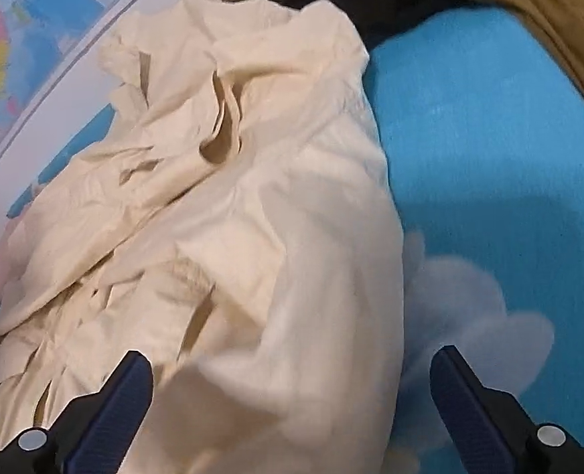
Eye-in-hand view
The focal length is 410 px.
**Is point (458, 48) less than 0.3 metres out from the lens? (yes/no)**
Yes.

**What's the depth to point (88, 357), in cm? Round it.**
Roughly 21 centimetres.

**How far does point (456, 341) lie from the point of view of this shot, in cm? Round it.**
Roughly 12 centimetres.

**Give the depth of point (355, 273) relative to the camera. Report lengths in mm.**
Roughly 128 millimetres.

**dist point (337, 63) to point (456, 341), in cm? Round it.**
Roughly 16 centimetres.

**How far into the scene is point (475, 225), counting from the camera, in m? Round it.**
Roughly 0.14 metres.

